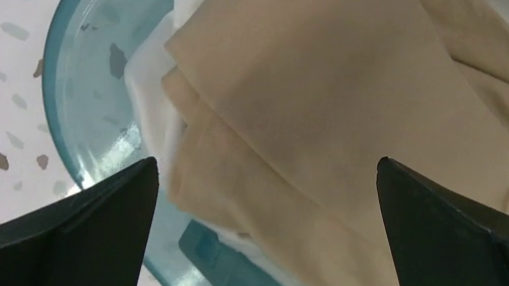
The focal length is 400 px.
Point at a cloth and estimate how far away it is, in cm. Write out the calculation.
Pixel: (339, 53)
Endpoints: (267, 252), (492, 10)
Apparent size = sqrt((492 - 267)^2 + (252 - 10)^2) = 330 px
Physical size ≈ 15.7 cm
Distance from the camera = focal length * physical size / apparent size = 400 * 15.7 / 330 = 19.0 cm
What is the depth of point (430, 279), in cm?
10.1
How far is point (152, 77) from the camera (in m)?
0.20
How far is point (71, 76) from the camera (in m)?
0.18
